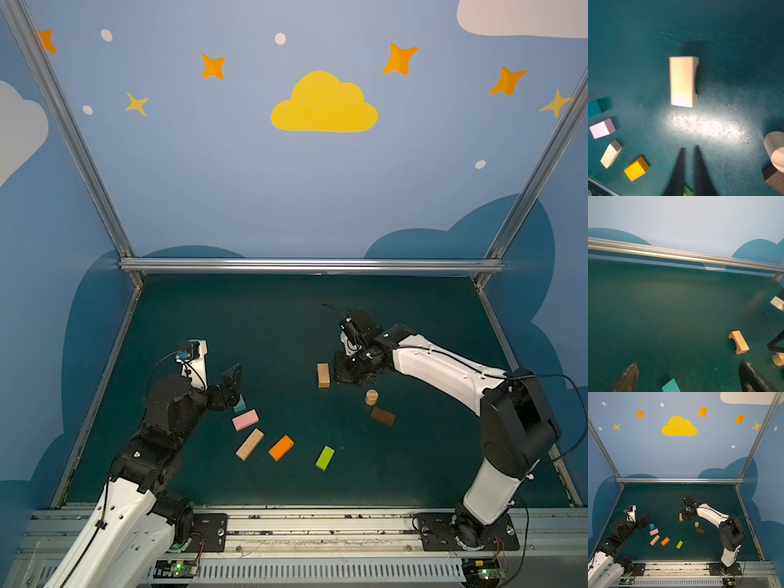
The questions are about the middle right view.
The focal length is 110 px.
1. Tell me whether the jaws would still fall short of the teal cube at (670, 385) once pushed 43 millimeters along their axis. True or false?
true
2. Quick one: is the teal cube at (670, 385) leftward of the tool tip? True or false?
true
